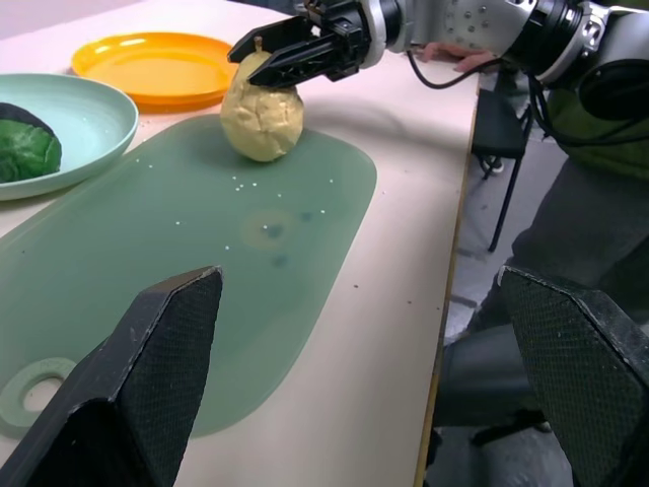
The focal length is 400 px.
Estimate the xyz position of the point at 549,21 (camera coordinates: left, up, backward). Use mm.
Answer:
(-180, 180, -317)

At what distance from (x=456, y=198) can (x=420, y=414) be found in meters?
0.21

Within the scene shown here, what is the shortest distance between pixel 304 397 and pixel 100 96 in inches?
13.92

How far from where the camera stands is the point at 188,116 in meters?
0.41

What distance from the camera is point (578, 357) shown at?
0.07 metres

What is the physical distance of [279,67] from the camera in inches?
12.08

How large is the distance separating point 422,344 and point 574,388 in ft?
0.55

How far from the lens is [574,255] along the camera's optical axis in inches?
25.96

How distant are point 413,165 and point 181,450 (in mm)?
351

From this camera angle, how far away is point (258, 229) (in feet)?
0.94

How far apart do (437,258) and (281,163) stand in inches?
6.16

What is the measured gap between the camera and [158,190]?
30.8 centimetres

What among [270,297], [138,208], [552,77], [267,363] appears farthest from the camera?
[552,77]

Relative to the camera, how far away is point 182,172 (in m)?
0.33

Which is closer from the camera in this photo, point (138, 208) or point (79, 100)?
point (138, 208)

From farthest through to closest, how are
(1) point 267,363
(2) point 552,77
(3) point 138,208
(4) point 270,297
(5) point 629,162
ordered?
(5) point 629,162 > (2) point 552,77 > (3) point 138,208 > (4) point 270,297 > (1) point 267,363

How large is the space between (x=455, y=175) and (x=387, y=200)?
92 millimetres

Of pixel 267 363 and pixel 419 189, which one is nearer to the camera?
pixel 267 363

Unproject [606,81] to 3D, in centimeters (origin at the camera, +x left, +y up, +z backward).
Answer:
(-22.9, 13.3, -32.0)

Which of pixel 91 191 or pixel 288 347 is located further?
pixel 91 191

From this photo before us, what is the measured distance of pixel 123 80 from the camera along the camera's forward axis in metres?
0.45

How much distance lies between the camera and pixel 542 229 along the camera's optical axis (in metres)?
0.71

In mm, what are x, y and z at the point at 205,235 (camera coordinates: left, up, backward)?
(82, 7, -277)
